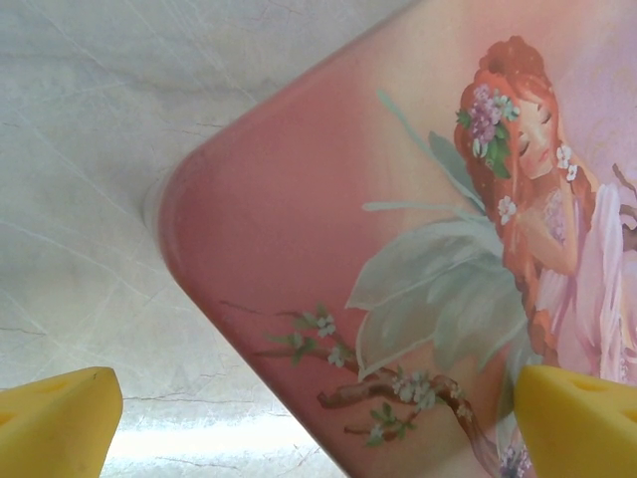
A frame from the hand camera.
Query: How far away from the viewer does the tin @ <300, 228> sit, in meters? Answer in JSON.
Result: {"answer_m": 0.070}
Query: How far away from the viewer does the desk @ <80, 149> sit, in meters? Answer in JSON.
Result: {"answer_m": 0.119}
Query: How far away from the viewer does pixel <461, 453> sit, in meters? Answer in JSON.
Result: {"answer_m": 0.084}
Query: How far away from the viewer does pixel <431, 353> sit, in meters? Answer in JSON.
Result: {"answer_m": 0.079}
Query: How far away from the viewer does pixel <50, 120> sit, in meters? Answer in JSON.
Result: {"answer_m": 0.115}
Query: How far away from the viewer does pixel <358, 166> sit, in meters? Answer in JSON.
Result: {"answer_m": 0.073}
